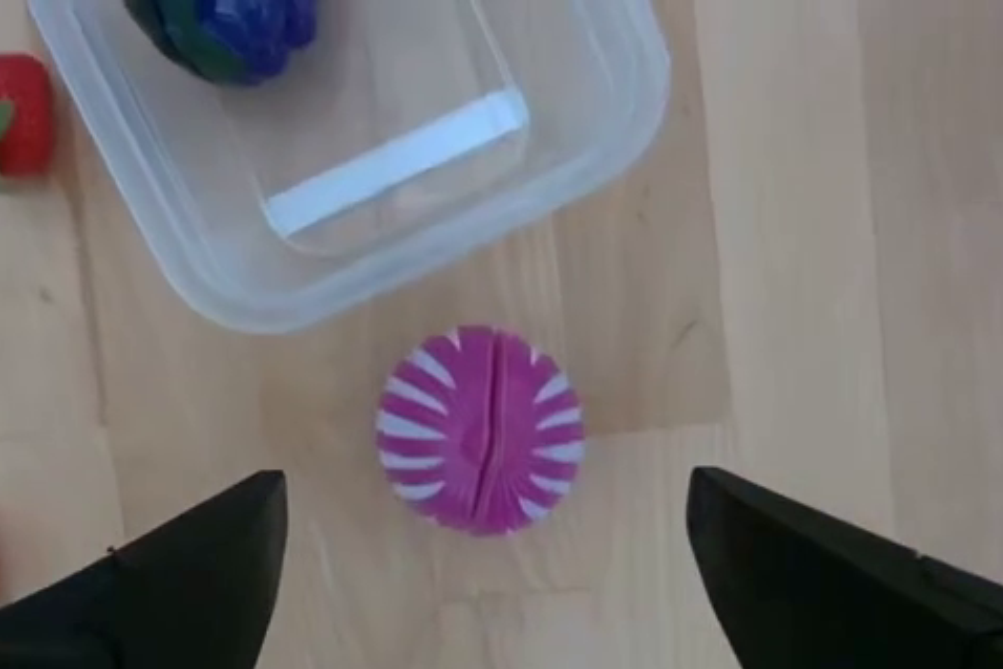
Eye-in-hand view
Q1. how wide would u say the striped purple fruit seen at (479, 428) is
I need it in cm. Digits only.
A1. 5.3

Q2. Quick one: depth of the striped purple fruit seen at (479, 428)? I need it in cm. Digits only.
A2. 16.1

